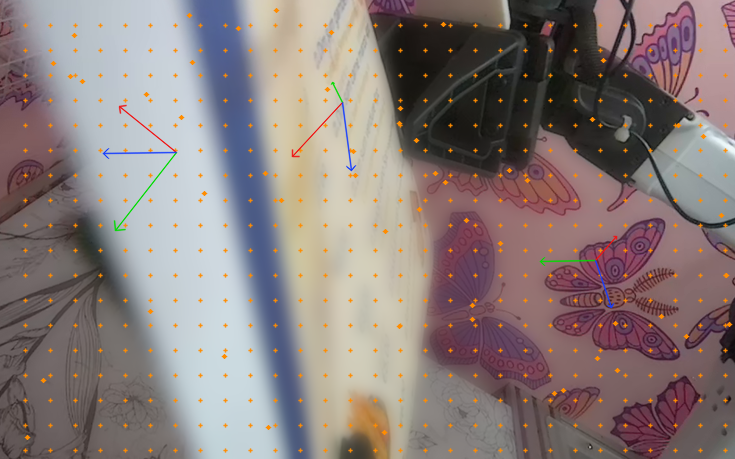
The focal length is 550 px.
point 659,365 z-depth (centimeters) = 83.8
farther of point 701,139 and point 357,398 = point 701,139
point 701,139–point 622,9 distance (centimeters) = 29.7
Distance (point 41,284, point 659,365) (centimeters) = 81.4
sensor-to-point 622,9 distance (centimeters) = 58.1
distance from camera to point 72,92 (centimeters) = 4.3
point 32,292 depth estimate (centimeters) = 59.4
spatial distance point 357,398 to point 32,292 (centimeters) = 60.7
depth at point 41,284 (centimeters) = 60.8
